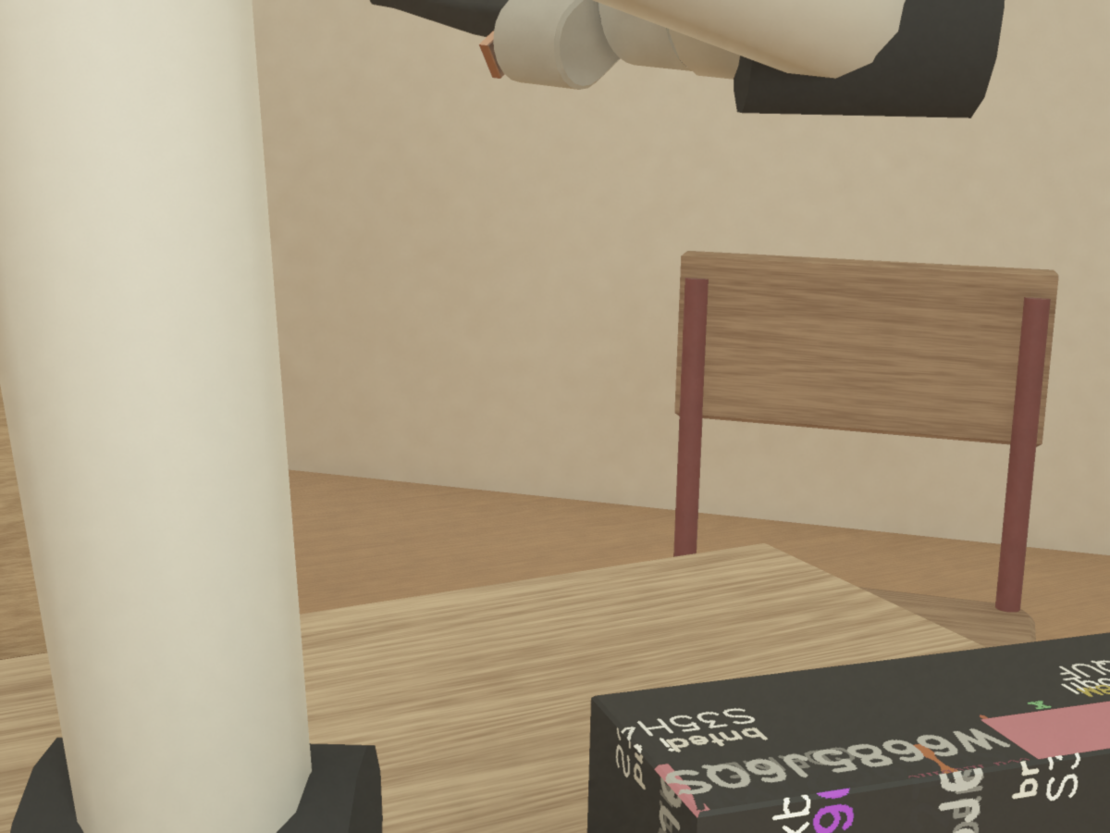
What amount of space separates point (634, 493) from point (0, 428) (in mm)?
1662

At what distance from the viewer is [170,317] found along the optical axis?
0.988ft

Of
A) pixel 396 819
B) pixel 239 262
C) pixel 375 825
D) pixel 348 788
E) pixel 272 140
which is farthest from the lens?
pixel 272 140

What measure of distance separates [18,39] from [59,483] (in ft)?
0.323

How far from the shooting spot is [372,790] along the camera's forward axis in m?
0.424

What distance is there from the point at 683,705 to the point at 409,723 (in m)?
0.449

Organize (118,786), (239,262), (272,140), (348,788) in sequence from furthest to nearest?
(272,140) → (348,788) → (118,786) → (239,262)

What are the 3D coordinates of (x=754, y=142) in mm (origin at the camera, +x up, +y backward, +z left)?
(651, -3408, -475)

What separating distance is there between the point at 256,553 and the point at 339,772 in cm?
8.5

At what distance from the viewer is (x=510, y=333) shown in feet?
12.099

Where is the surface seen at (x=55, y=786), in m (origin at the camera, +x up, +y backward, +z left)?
(-0.100, -0.388, 0.135)

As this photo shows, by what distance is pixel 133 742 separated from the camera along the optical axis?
13.66 inches

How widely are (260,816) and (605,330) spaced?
3.264 m

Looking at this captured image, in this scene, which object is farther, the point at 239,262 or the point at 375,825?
the point at 375,825

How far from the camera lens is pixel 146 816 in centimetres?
35.8

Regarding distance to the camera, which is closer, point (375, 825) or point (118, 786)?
point (118, 786)

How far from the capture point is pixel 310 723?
741 mm

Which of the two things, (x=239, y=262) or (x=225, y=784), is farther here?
(x=225, y=784)

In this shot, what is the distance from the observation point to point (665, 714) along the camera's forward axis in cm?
31.2

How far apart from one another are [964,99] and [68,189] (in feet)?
1.204

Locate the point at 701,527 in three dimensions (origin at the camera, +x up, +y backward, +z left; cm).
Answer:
(-27.1, -351.4, -36.0)

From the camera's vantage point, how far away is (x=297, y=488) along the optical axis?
3.778m

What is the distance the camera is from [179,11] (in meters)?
0.277
